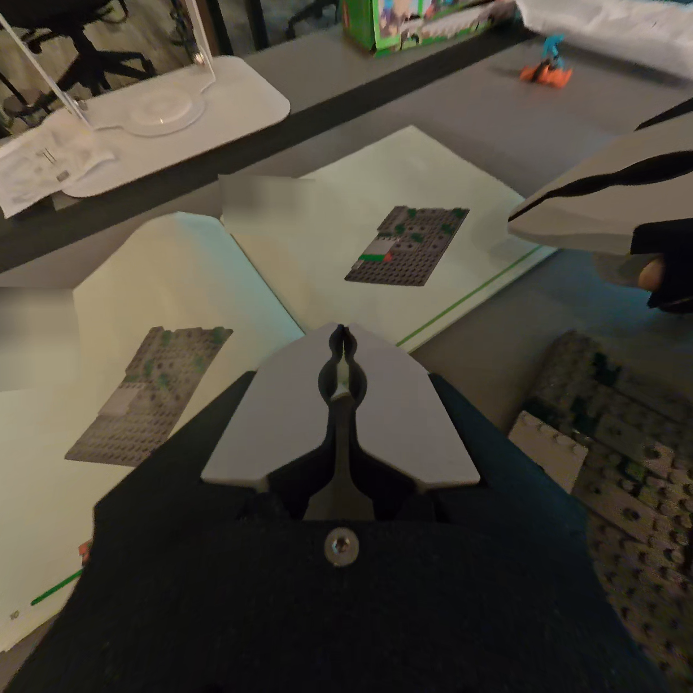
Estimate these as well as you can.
Measured from the camera, the green set box seen at (412, 22) is 32 centimetres away.
The estimated depth of the white bag seen at (618, 34) from the camera is 28 centimetres.
The picture puts the open instruction booklet seen at (187, 285) at a depth of 18 centimetres.
The distance from the camera to the point at (613, 291) minus the distance to the grey studded lego build seen at (618, 469) comes out to 5 centimetres.
In camera coordinates, the light grey plate seen at (547, 457) has a depth of 14 centimetres.
The depth of the point at (210, 385) is 16 centimetres.
Depth-wise, of the point at (535, 442) and the point at (395, 154), the nearer is the point at (535, 442).
